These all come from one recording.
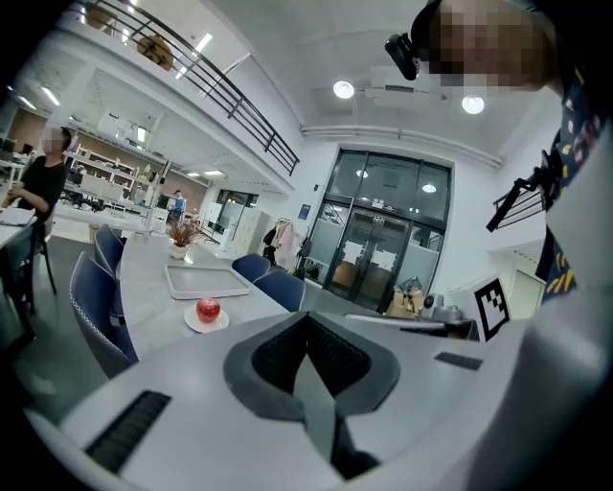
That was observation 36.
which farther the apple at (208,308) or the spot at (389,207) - The spot at (389,207)
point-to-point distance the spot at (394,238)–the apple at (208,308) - 3.93 m
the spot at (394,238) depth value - 3.34 m
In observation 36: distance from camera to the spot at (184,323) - 0.33 m
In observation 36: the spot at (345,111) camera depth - 3.62 m
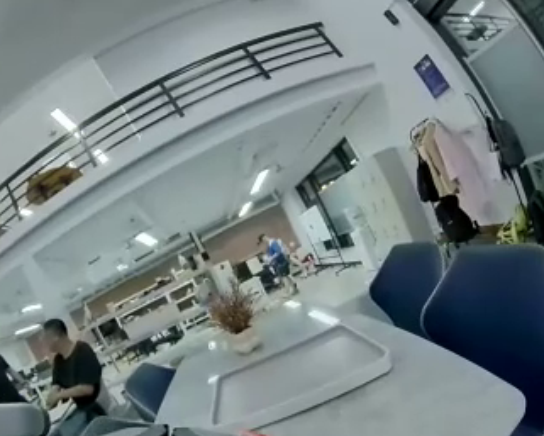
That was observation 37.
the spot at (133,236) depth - 4.49 m
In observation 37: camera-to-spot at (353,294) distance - 4.04 m
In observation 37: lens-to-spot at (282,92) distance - 3.35 m
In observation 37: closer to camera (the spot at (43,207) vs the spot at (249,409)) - The spot at (249,409)
